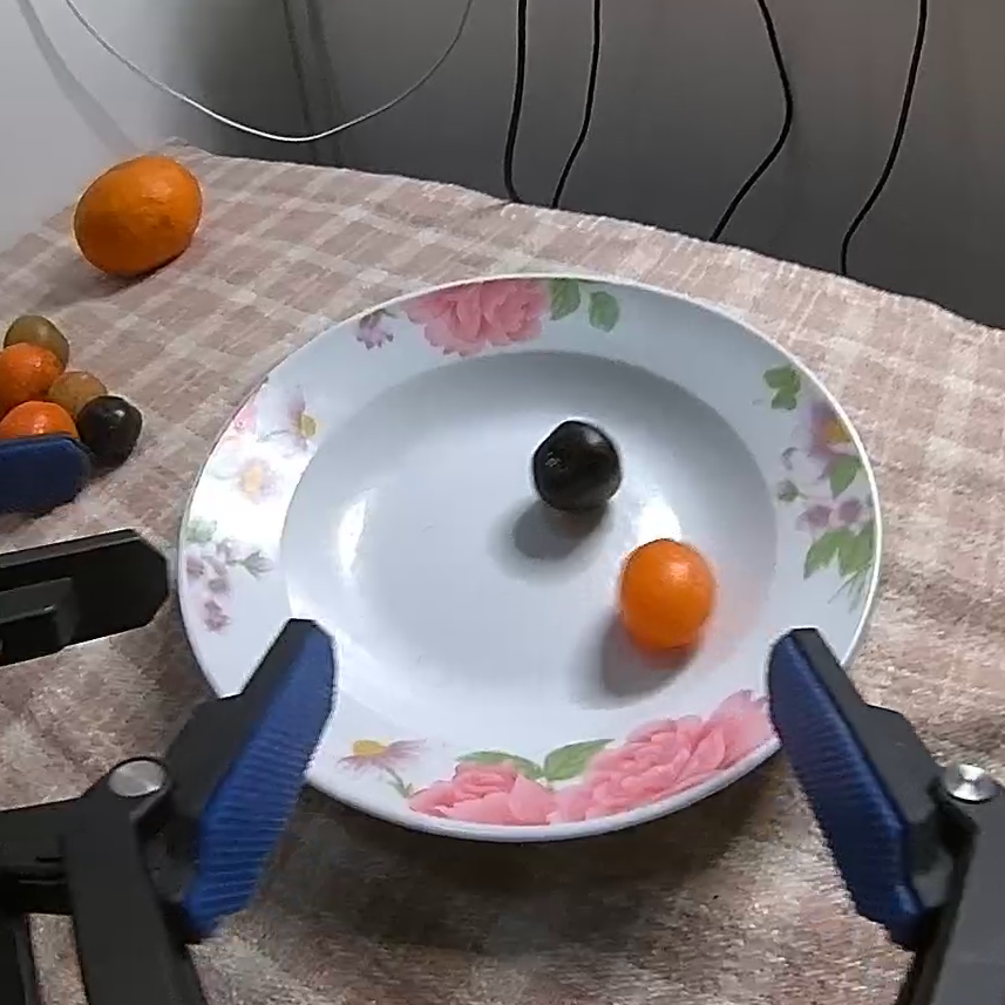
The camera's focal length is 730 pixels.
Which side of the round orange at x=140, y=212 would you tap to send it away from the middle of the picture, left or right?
Right
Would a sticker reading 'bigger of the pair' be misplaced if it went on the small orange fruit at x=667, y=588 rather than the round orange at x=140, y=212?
Yes
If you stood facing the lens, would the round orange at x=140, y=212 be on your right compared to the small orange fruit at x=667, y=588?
Yes
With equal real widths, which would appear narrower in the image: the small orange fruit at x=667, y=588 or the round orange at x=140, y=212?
The round orange
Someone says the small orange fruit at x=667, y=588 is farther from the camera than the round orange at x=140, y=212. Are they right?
No
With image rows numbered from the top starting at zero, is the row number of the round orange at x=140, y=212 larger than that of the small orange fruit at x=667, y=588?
No
